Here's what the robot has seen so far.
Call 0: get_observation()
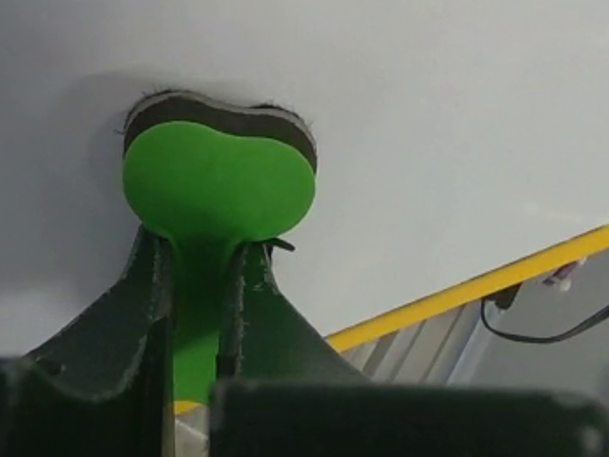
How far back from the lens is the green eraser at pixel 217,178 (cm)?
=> 12.6cm
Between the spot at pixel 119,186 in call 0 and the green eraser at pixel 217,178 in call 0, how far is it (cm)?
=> 3.0cm
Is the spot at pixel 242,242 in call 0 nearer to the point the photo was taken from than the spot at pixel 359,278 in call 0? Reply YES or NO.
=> YES
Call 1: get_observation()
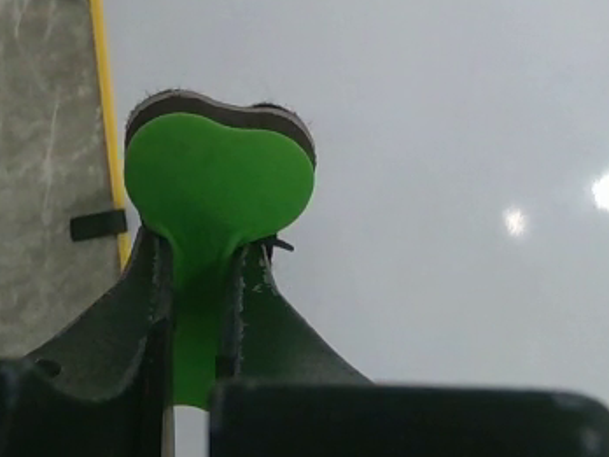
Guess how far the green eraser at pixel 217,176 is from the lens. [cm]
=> 12.6cm
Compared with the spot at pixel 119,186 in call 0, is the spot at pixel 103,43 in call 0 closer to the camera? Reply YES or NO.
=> YES
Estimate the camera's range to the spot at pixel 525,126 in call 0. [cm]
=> 14.0cm
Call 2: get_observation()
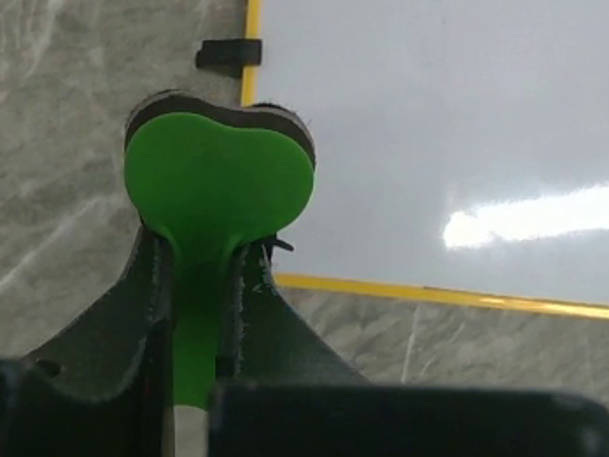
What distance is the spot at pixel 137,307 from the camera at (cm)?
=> 9.7cm
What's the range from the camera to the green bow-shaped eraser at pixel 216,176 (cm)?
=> 12.7cm
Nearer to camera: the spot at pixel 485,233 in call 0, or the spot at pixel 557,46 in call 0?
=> the spot at pixel 557,46 in call 0
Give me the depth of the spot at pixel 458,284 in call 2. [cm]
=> 33.1cm
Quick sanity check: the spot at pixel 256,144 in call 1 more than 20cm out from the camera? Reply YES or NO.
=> NO
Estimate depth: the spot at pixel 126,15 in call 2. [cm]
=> 33.7cm
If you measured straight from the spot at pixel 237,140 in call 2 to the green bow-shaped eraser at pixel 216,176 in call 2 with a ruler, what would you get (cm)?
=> 0.8cm
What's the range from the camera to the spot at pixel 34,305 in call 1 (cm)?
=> 36.0cm
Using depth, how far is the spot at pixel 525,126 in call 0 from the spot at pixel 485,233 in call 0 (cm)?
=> 2.7cm
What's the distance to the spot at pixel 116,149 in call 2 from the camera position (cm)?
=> 34.3cm
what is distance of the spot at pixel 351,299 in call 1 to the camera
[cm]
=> 34.7cm
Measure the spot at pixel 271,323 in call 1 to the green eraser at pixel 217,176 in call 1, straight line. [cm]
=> 4.1cm
